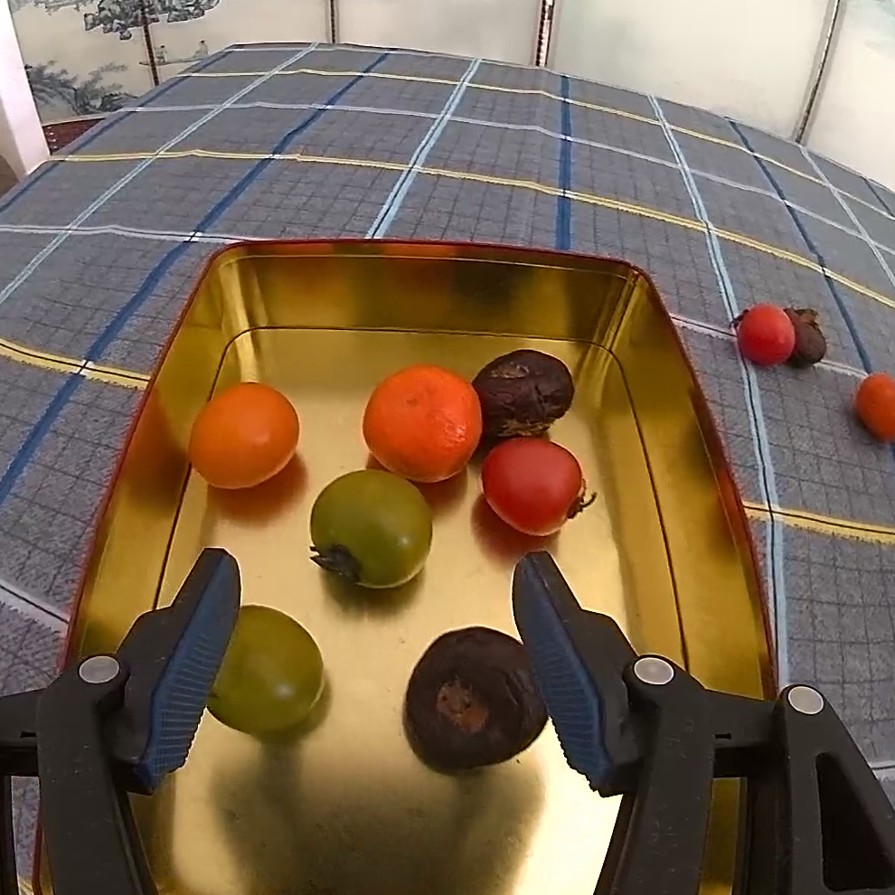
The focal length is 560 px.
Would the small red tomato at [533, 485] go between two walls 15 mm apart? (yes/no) no
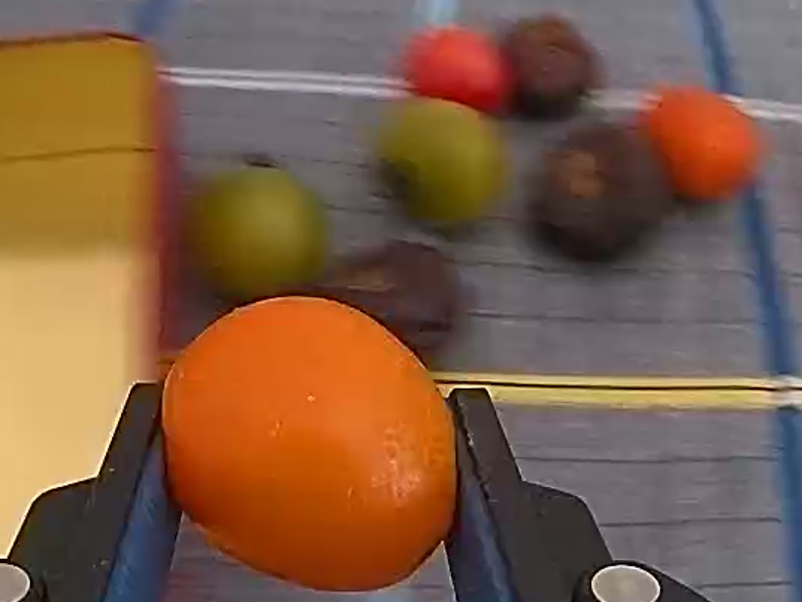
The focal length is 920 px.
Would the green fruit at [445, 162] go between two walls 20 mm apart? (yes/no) no
